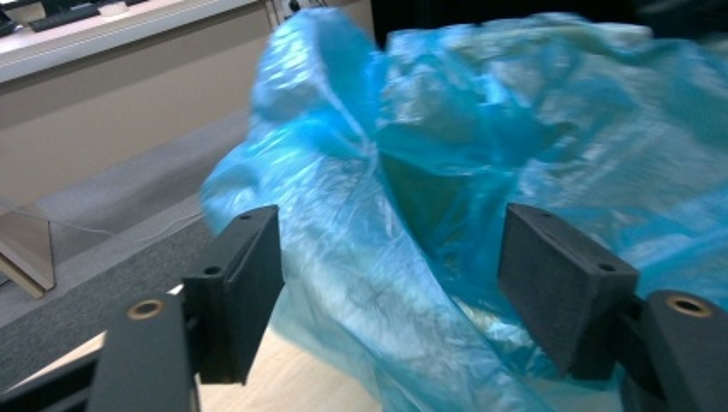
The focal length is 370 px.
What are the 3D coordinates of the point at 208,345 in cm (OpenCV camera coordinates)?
(-3.0, 2.7, 7.1)

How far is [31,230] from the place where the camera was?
1418mm

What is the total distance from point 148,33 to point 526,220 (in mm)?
1411

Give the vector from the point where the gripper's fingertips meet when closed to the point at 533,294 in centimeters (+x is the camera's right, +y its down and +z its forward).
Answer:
(3.0, 1.3, -2.7)

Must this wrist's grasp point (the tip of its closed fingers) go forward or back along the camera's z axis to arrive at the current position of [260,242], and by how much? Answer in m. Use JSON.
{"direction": "back", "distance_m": 0.029}

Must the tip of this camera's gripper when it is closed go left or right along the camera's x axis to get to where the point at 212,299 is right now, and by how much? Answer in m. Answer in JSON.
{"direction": "left", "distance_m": 0.037}

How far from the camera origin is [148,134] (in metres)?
1.347

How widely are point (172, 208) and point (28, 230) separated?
49.1cm

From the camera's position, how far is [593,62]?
0.209 m

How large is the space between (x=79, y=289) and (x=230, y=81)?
3.053 feet

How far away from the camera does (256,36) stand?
1.432 m

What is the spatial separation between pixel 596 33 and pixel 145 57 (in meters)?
1.393

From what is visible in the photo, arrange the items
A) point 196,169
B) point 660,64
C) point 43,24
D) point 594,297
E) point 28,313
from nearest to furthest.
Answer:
point 594,297 < point 660,64 < point 43,24 < point 28,313 < point 196,169

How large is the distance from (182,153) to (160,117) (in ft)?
2.166

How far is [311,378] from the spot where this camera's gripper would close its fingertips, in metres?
0.225

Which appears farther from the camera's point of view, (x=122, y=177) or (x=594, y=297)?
(x=122, y=177)

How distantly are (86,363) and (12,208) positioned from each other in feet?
5.114

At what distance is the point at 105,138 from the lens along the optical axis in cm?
126.3

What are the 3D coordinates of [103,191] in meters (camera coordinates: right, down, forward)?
(-1.256, -0.073, 1.786)

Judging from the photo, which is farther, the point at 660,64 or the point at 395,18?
the point at 395,18

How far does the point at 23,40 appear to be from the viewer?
3.442ft

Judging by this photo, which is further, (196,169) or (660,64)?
(196,169)

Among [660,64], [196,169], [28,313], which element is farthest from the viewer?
[196,169]

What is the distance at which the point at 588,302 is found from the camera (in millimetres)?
69

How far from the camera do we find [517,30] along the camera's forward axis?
0.223 meters

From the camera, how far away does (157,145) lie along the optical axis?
54.37 inches

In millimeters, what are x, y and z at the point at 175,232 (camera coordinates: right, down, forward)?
(-745, 104, 1472)
